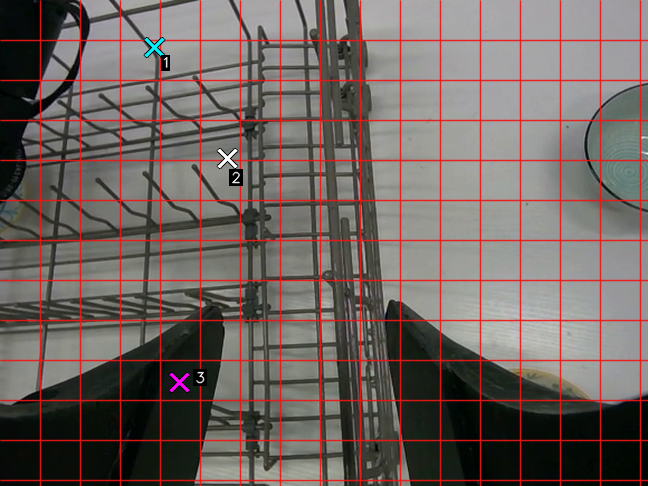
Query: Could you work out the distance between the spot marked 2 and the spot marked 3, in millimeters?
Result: 381 millimeters
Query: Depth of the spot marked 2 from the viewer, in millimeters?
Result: 457 millimeters
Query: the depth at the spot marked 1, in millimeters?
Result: 523 millimeters
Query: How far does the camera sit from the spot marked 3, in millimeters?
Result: 101 millimeters
